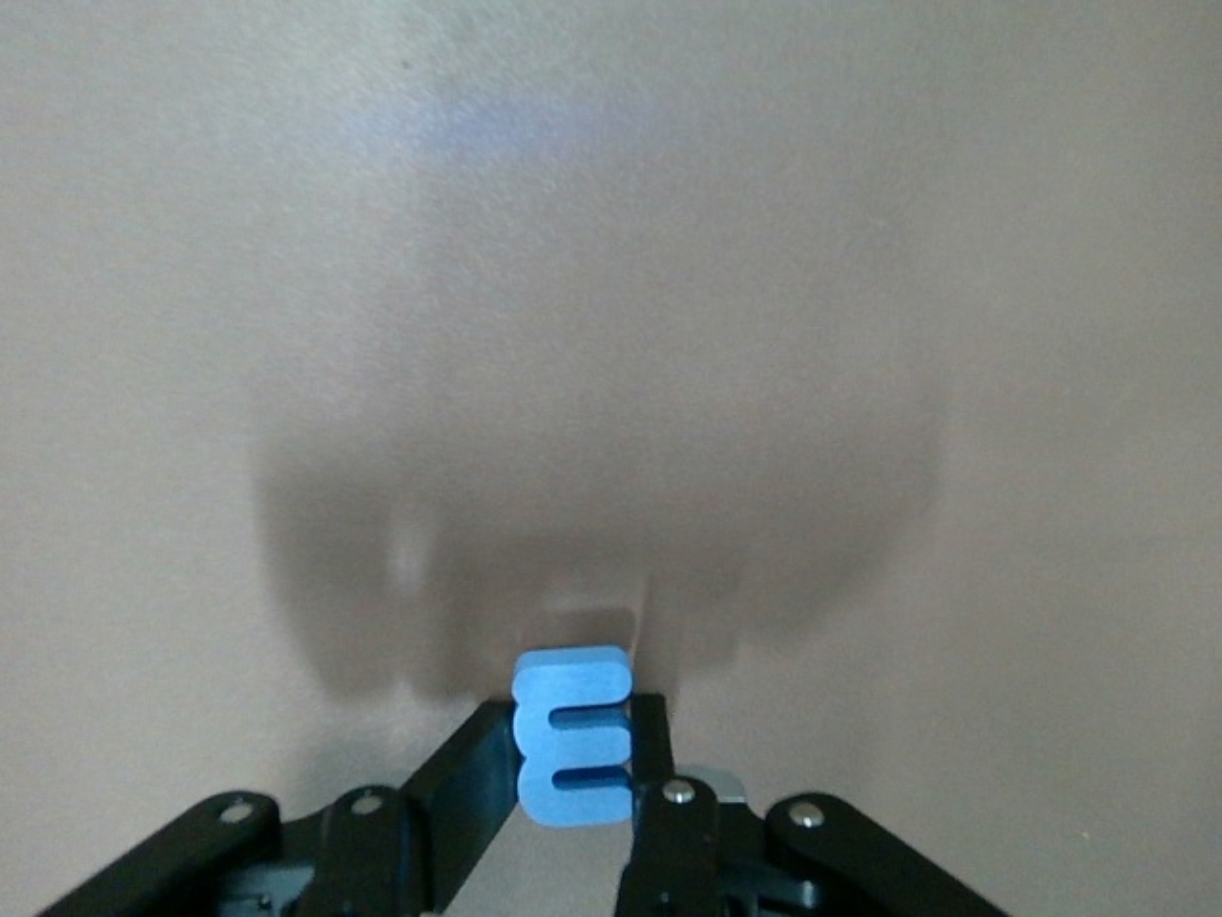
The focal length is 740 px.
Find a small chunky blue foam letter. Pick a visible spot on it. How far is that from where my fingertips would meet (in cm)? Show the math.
Where the fingertips would meet: pixel (566, 730), depth ≈ 16.4 cm
Small chunky blue foam letter: pixel (569, 692), depth ≈ 14.3 cm
Forward = object depth - fingertip depth = 14.3 - 16.4 = -2.1 cm
Right of the fingertips ≈ 0.2 cm
Down from the fingertips ≈ -1.5 cm
Total distance = √(forward² + right² + down²) = √((-2.1)² + 0.2² + (-1.5)²) = 2.6 cm
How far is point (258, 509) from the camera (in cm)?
14.7
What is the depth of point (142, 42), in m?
0.13
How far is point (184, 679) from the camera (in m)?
0.15
